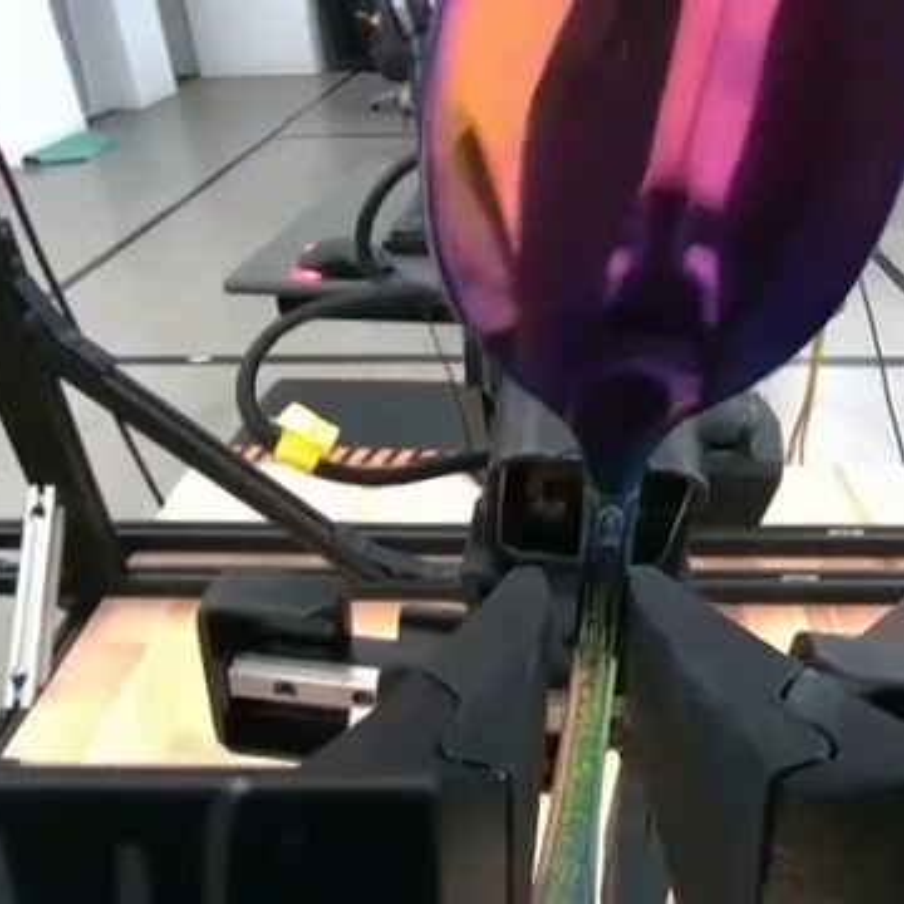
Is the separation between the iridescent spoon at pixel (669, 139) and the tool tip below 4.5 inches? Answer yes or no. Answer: yes
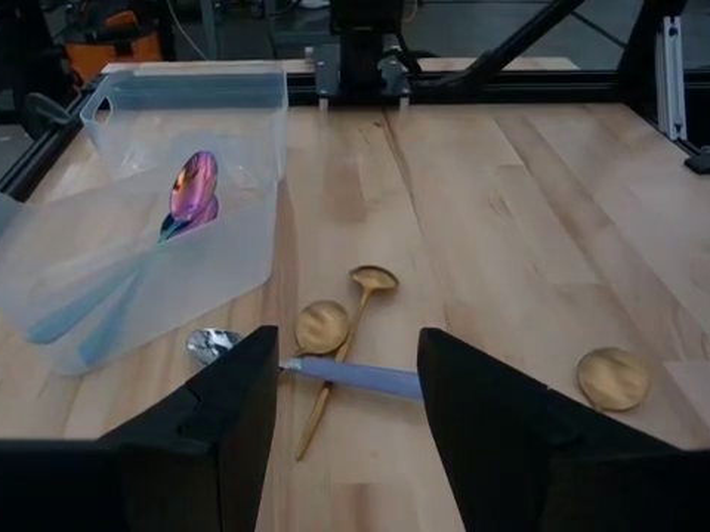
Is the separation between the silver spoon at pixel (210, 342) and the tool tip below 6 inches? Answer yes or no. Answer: no
